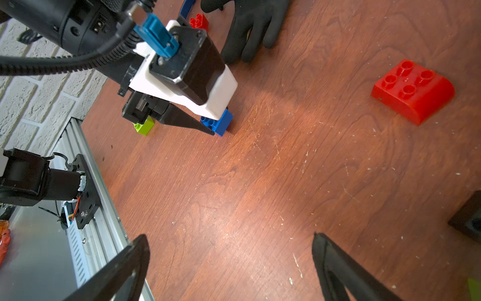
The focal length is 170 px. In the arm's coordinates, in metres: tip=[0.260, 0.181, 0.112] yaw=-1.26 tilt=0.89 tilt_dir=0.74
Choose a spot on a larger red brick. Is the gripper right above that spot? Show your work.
Larger red brick: at (412, 89)
Where the gripper would land: (277, 227)
Offset right in the image ~ 0.129 m
Offset up in the image ~ 0.109 m
Image right, in the arm's axes = (cos(yaw), sin(yaw)) = (cos(-1.26), sin(-1.26)) = (0.306, -0.952)
Image up, in the arm's axes = (-sin(yaw), cos(yaw)) = (0.952, 0.306)
Move = offset right * image right + offset up * image up = 0.129 * (0.306, -0.952) + 0.109 * (0.952, 0.306) = (0.143, -0.089) m
New position = tip + move = (0.260, 0.181) + (0.143, -0.089) = (0.403, 0.092) m
Distance to move = sqrt(0.143**2 + (-0.089)**2) = 0.168 m
Lined up (within 0.02 m)? 0.168 >= 0.02, so no
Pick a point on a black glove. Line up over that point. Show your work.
Black glove: at (250, 25)
Where the gripper would land: (277, 227)
Offset right in the image ~ -0.017 m
Offset up in the image ~ 0.269 m
Image right, in the arm's axes = (cos(yaw), sin(yaw)) = (cos(-1.26), sin(-1.26)) = (0.306, -0.952)
Image up, in the arm's axes = (-sin(yaw), cos(yaw)) = (0.952, 0.306)
Move = offset right * image right + offset up * image up = -0.017 * (0.306, -0.952) + 0.269 * (0.952, 0.306) = (0.251, 0.098) m
New position = tip + move = (0.260, 0.181) + (0.251, 0.098) = (0.511, 0.279) m
Distance to move = sqrt(0.251**2 + 0.098**2) = 0.269 m
Already lined up (within 0.02 m)? 0.269 >= 0.02, so no
